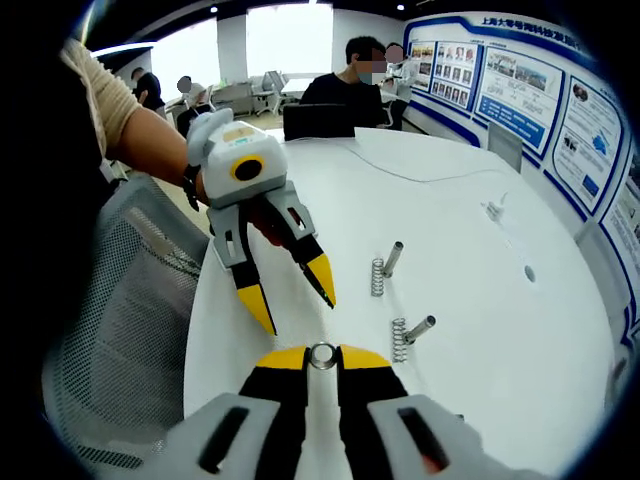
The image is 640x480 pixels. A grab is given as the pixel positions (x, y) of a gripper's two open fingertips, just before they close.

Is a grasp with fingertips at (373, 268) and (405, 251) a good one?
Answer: Yes

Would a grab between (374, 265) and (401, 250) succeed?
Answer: Yes

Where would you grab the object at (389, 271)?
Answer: [[379, 247], [405, 276]]

